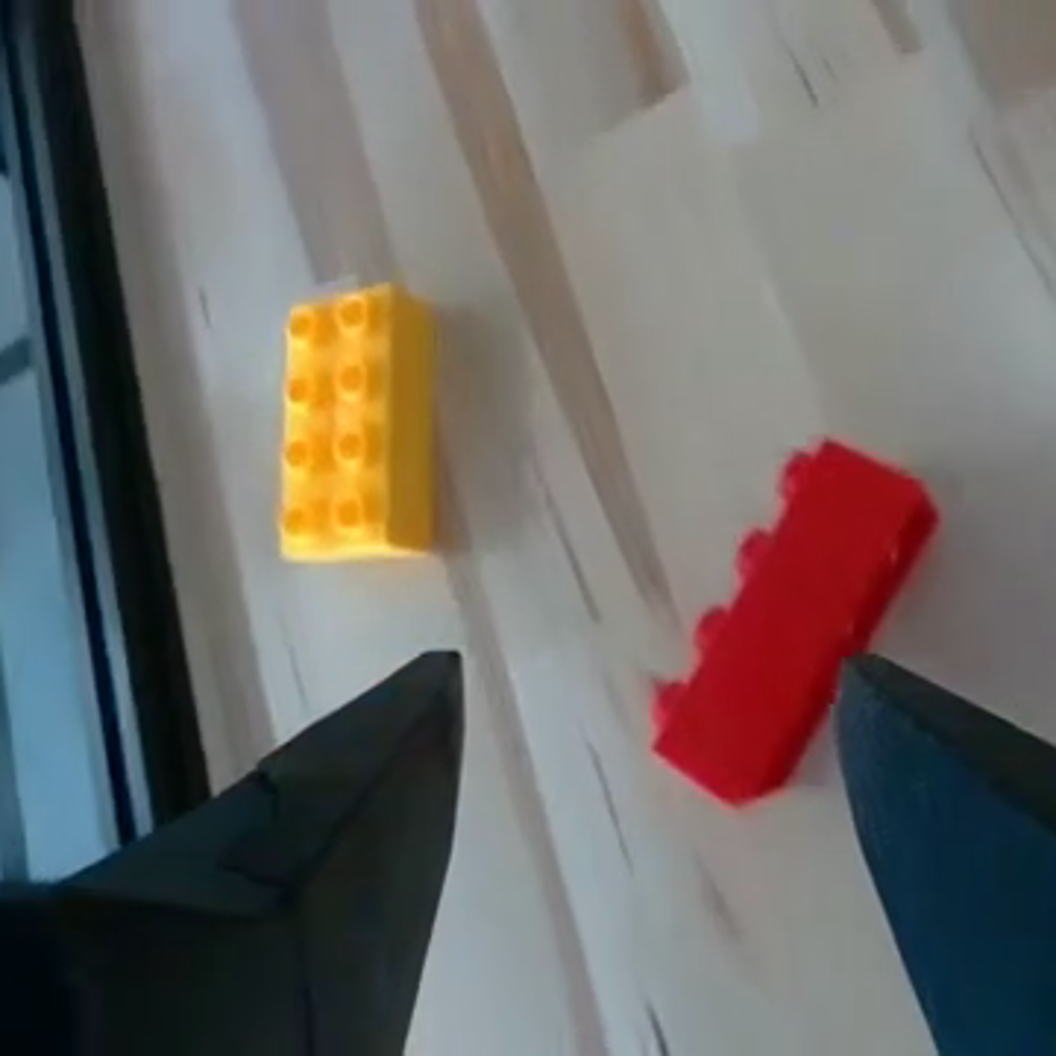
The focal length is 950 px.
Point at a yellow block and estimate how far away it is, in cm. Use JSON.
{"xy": [356, 420], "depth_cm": 22.4}
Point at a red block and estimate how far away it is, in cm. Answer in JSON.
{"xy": [796, 614], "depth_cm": 16.0}
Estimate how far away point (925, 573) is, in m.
0.182
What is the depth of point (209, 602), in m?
0.262
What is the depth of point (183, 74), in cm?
30.0
